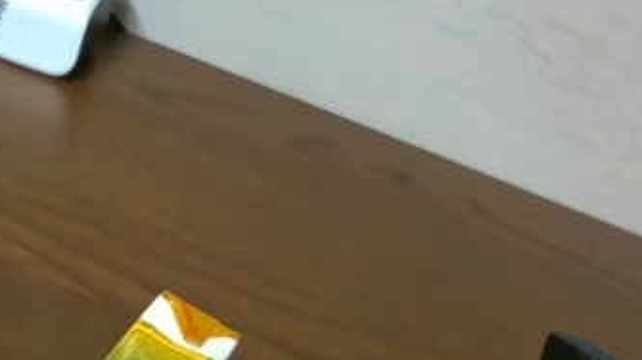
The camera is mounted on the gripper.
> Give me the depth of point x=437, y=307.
About 43.2 cm.
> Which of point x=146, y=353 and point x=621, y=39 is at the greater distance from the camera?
Point x=621, y=39 is further away.
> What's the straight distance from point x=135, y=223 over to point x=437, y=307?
Estimated: 20.7 cm.
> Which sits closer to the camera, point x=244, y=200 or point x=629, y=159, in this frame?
Point x=244, y=200, I think.
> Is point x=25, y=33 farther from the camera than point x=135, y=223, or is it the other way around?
Farther: point x=25, y=33
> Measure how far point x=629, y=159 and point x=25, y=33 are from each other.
Looks like 54.4 cm.
